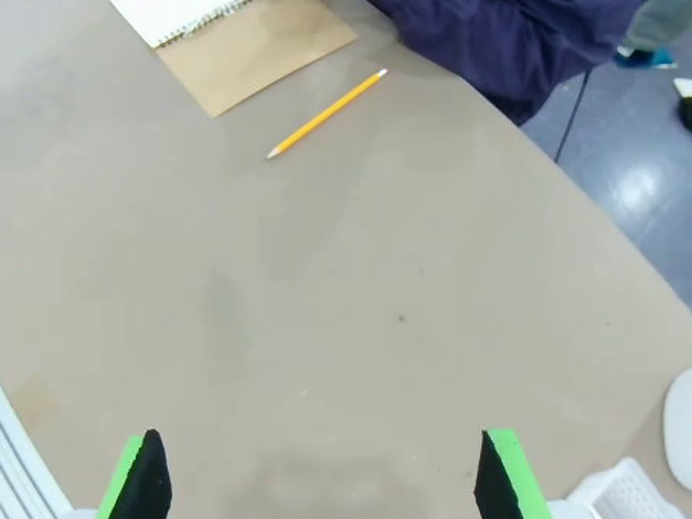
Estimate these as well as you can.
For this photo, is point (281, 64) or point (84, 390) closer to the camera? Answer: point (84, 390)
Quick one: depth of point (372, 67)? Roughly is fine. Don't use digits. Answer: twenty-four inches
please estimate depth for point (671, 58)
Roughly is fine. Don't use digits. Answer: seventy-five inches
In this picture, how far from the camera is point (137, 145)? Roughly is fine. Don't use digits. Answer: twenty-two inches
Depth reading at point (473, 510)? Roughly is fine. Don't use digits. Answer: seventeen inches
